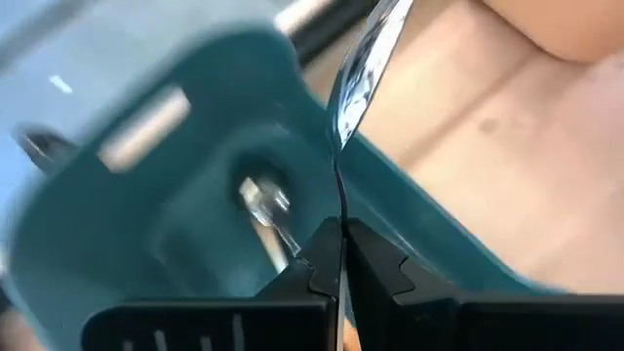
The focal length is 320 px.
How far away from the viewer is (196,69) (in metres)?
0.144

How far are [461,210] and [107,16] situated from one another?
11.05 inches

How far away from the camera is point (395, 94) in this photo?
202 mm

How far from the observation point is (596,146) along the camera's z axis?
187 mm

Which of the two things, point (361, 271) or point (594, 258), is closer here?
point (361, 271)

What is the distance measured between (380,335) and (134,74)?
9.19 inches

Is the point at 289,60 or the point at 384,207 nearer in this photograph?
the point at 289,60

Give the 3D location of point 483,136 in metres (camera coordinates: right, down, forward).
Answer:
(0.104, -0.026, 0.193)

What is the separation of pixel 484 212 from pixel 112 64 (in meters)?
0.265

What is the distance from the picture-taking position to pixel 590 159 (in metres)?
0.186

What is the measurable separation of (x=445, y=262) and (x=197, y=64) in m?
0.160

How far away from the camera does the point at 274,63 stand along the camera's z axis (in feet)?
0.510

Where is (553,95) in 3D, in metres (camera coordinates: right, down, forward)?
(0.150, -0.052, 0.195)

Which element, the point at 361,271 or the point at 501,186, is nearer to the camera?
the point at 361,271

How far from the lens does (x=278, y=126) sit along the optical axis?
0.631ft

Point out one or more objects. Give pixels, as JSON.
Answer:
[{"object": "spoon", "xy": [360, 67]}]

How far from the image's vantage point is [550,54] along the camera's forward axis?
20.2 cm

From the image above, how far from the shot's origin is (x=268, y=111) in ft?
0.609
